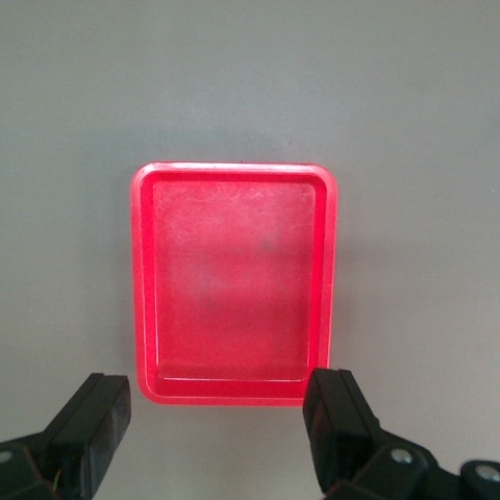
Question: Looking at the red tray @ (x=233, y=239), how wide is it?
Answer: 26.4 cm

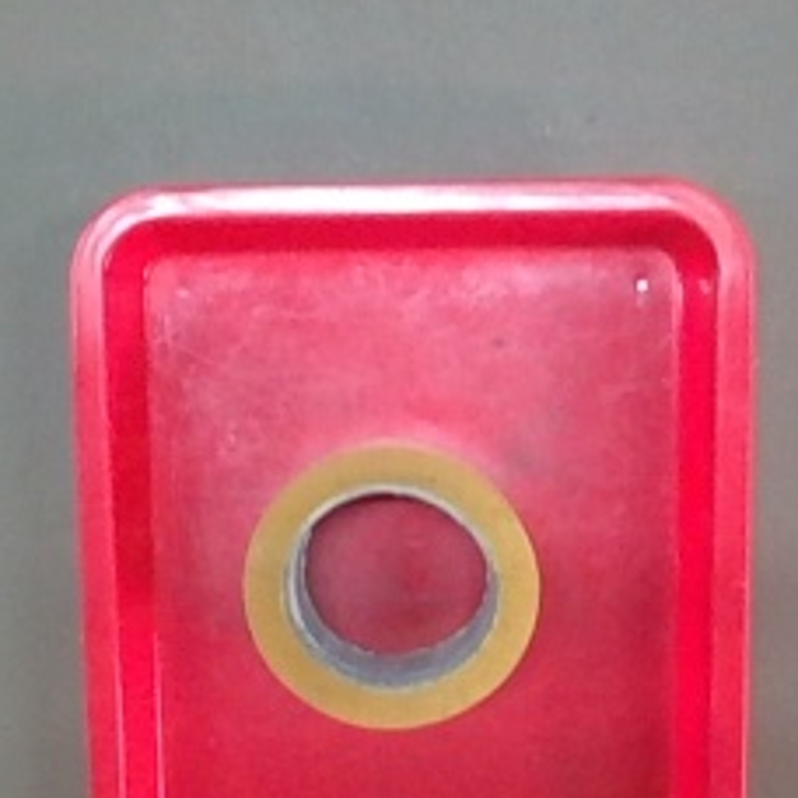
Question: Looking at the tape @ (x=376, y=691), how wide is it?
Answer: 11.2 cm

